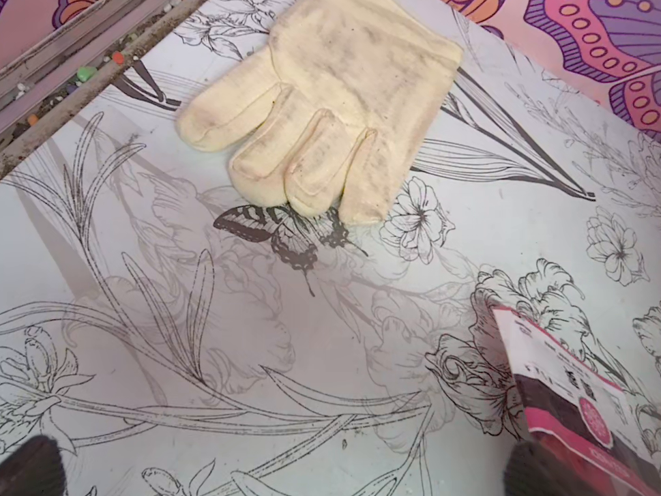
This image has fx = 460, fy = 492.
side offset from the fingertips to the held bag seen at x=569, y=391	right 15.3cm
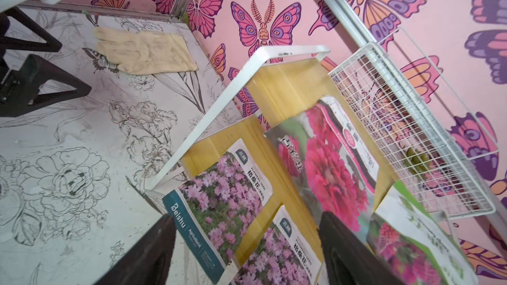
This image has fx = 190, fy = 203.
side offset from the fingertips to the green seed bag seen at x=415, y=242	right 15.8cm
